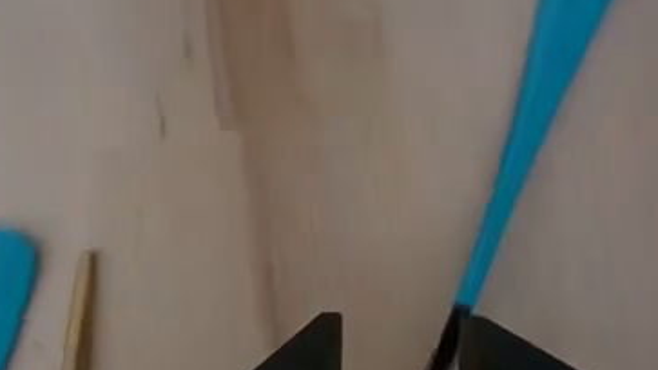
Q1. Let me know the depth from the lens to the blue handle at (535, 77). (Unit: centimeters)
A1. 15.2

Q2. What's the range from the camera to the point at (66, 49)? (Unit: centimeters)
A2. 17.8

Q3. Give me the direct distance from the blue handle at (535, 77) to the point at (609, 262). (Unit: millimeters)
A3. 51

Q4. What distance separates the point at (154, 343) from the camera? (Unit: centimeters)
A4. 15.8

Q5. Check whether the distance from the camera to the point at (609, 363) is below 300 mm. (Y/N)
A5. Y

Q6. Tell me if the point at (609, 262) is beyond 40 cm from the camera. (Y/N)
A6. N

